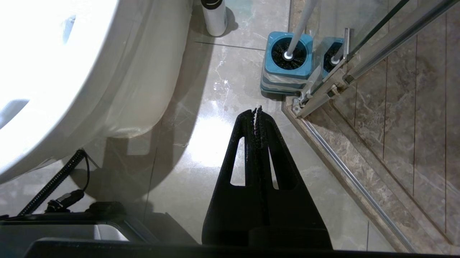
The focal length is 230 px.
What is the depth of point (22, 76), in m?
0.419
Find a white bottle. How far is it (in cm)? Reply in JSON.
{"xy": [215, 16], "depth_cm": 60.4}
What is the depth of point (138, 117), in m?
0.569
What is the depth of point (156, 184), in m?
0.641
